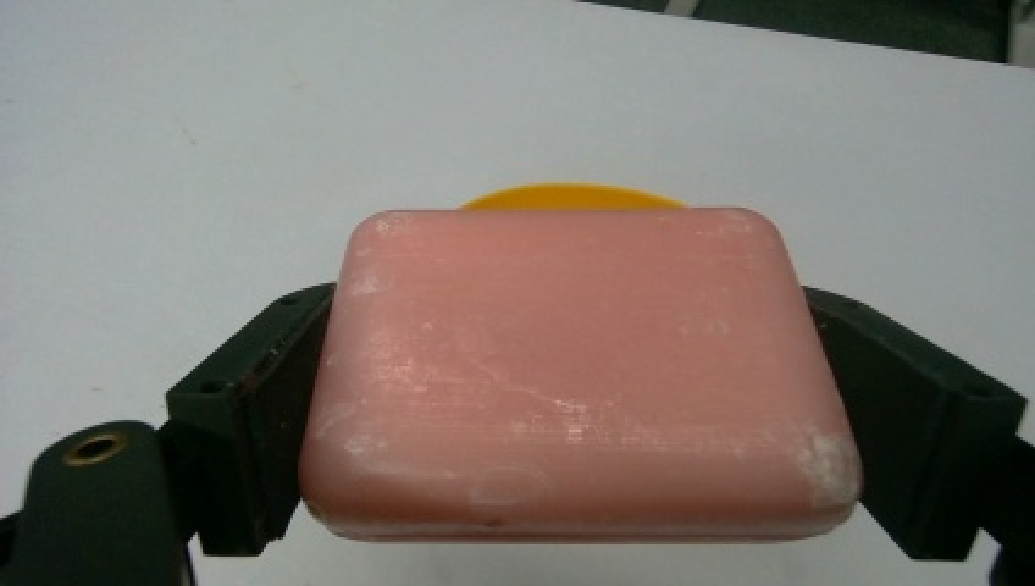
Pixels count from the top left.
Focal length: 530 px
Let me know the length of the pink soap bar. Reply in plain English. -> The span of the pink soap bar along its longest direction is 0.071 metres.
Determine whether the pink soap bar is narrower than 0.11 metres. Yes or no? -> Yes.
distance camera the pink soap bar
Reply in plain English. -> The pink soap bar has a depth from the camera of 0.070 metres.
